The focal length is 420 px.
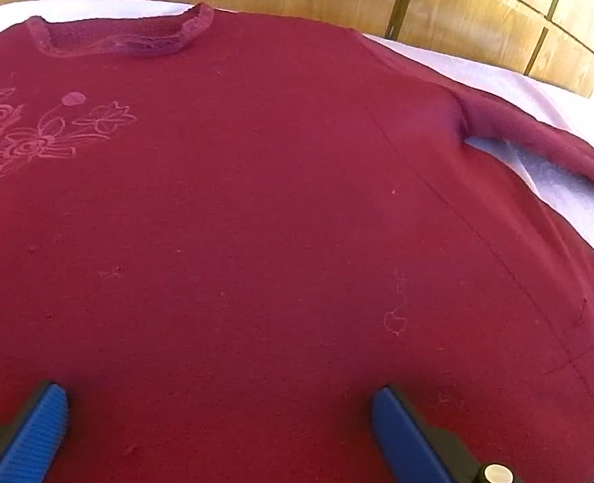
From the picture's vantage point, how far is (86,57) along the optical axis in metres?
0.217

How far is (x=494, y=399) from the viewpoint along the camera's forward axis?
5.13 inches

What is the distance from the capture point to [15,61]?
0.202 meters

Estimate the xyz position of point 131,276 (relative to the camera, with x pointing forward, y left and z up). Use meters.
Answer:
(0.129, 0.054, -0.011)

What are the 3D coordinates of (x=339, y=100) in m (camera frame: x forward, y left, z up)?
(0.236, -0.027, 0.083)

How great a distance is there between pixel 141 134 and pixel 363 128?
0.117 meters

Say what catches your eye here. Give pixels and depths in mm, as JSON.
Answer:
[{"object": "dark red long-sleeved sweater", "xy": [209, 268], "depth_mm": 140}]

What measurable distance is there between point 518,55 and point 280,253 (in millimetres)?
794

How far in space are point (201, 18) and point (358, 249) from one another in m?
0.215

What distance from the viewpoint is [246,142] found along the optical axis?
18.9 centimetres

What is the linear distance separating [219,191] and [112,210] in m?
0.043

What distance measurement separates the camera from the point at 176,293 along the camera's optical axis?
13.0 cm

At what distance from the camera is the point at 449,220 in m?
0.190

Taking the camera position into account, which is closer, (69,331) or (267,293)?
(69,331)

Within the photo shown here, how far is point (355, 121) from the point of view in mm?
225

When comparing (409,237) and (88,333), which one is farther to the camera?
(409,237)

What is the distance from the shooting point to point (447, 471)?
0.075 metres

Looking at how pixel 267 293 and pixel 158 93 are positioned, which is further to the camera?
pixel 158 93
